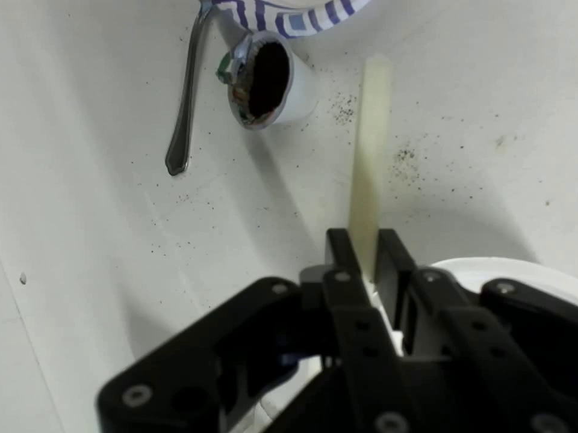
Kindly provide the distance between the utensil handle near 185,121 and the pod near 303,90. (in inches) Tell me briefly.
That's roughly 4.6 inches.
Give the depth of the point at 425,380 relative to the camera. (in inches) Tell me briefly.
3.6 inches or so.
Camera distance of the utensil handle near 185,121 (inches)? Tell me briefly.
It's roughly 13.4 inches from the lens.
Between the point at 73,97 and the pod near 303,90, which is at greater depth? Tell me briefly.
I think the point at 73,97.
What's the depth to the point at 129,156 (inches)? Tell me briefly.
14.9 inches, roughly.
